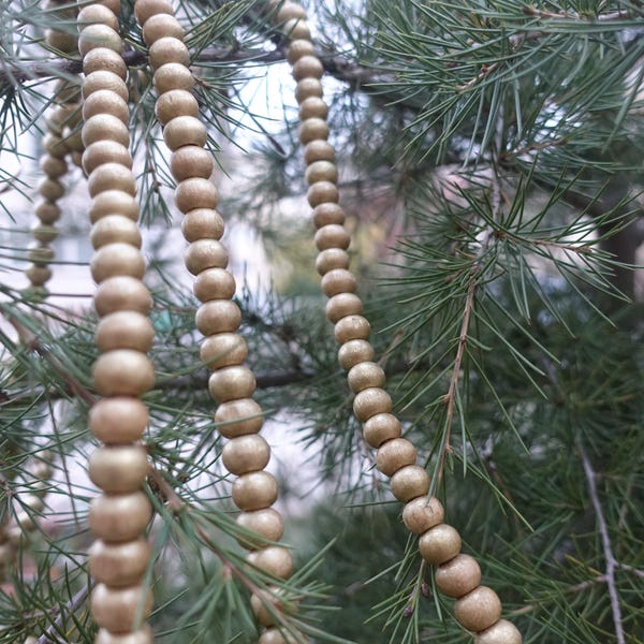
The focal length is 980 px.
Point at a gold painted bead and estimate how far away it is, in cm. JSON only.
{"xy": [119, 516], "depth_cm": 15.4}
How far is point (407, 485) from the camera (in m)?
0.194
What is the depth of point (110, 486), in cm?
15.5
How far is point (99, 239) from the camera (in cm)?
16.6
